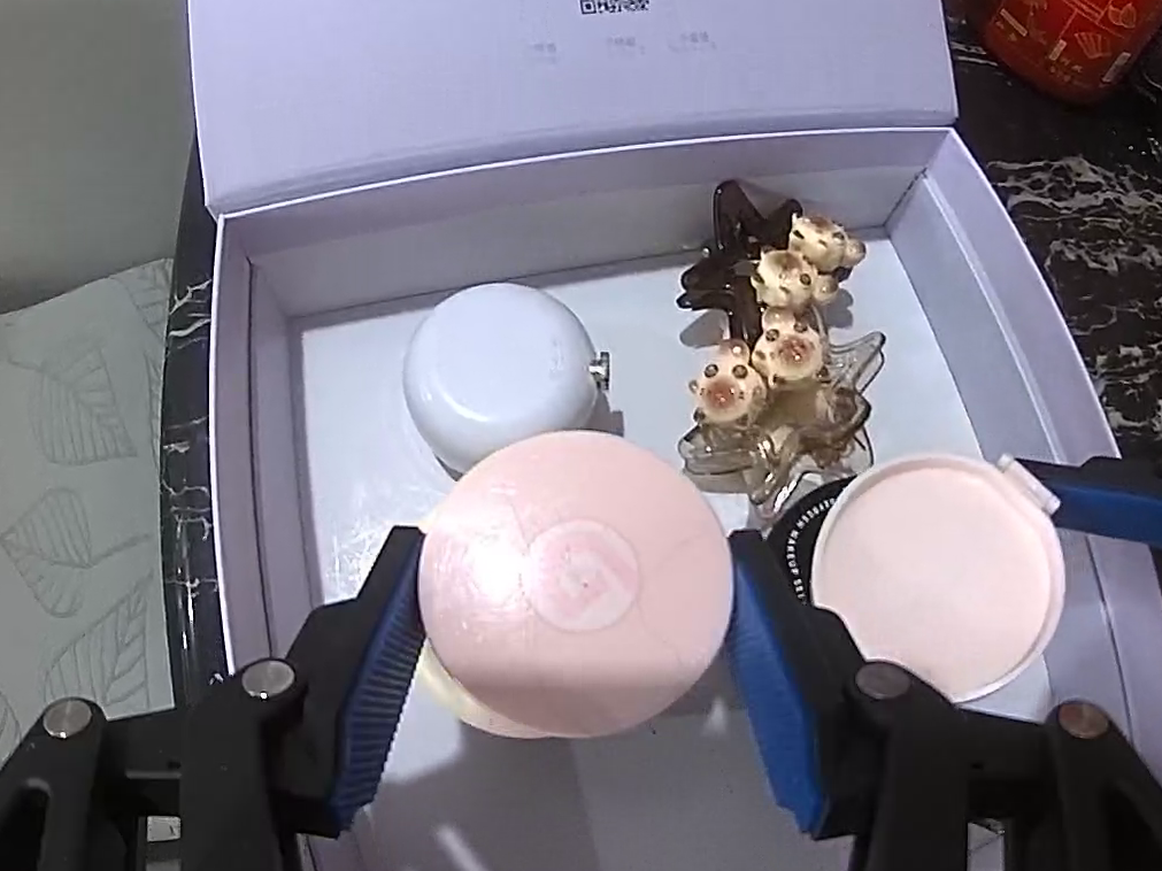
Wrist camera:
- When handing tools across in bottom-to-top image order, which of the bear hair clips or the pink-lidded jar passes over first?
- the pink-lidded jar
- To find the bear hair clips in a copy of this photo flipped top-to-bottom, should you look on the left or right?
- right
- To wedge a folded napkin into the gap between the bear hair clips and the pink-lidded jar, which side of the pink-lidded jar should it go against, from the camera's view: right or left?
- right
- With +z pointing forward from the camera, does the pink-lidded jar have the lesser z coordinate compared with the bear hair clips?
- yes
